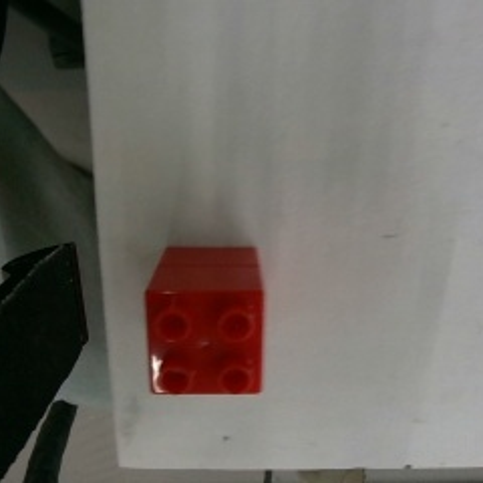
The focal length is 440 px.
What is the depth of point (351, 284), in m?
0.155
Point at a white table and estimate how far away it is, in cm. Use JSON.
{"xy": [419, 151], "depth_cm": 14.3}
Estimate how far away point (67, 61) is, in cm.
63.8
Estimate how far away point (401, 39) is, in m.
0.133
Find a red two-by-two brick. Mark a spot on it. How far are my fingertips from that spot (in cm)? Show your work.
Where the fingertips would meet: pixel (275, 266), depth ≈ 11.2 cm
Red two-by-two brick: pixel (206, 320), depth ≈ 11.4 cm
Forward = object depth - fingertip depth = 11.4 - 11.2 = 0.2 cm
Right of the fingertips ≈ -1.8 cm
Down from the fingertips ≈ 1.4 cm
Total distance = √(forward² + right² + down²) = √(0.2² + (-1.8)² + 1.4²) = 2.3 cm
